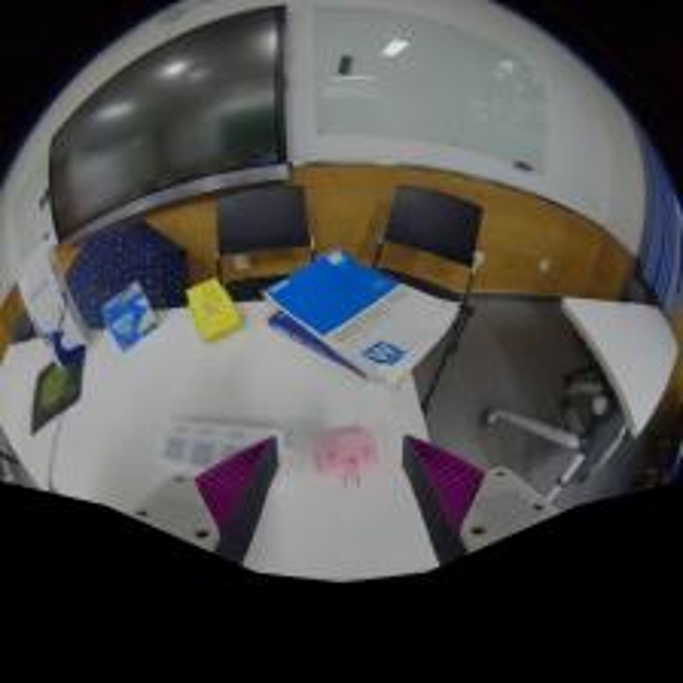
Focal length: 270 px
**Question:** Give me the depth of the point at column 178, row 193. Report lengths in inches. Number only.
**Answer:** 40.1

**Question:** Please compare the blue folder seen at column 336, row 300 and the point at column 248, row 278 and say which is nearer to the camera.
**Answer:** blue folder seen at column 336, row 300

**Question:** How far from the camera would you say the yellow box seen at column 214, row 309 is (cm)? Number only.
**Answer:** 45.4

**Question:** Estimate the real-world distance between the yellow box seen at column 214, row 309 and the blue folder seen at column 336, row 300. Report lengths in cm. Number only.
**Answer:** 22.9

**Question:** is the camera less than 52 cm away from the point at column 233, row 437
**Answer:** yes

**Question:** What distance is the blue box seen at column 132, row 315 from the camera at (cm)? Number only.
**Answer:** 41.3

